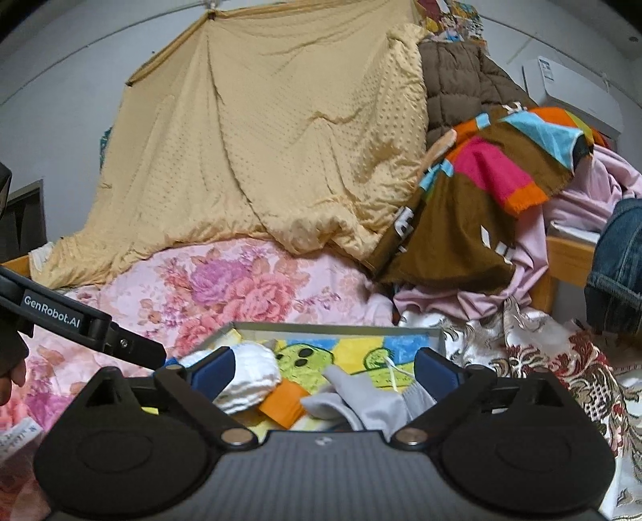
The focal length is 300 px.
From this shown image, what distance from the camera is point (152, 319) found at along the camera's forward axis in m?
0.53

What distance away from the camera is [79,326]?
0.12 metres

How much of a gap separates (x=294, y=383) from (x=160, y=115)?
111.0 centimetres

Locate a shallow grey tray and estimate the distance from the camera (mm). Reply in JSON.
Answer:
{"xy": [337, 330], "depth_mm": 439}

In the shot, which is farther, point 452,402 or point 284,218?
point 284,218

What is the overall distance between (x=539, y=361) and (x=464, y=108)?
0.58 m

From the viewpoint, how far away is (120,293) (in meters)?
0.56

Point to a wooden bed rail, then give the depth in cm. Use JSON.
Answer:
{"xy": [562, 257], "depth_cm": 31.6}

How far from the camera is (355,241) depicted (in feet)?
2.01

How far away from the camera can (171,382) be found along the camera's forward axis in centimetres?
7.6

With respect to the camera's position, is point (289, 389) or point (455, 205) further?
point (455, 205)

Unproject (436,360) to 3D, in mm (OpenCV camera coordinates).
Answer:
(47, 34, 116)

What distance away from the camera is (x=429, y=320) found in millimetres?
437

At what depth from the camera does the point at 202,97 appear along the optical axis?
0.84m

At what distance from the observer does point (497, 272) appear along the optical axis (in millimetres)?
344

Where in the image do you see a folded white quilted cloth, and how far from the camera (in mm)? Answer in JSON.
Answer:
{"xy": [249, 377], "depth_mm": 254}

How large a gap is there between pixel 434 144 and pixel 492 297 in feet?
1.24

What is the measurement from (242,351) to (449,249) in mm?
314

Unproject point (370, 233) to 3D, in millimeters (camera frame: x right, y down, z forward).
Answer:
(101, -99, 639)

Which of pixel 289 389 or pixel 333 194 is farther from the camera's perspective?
pixel 333 194
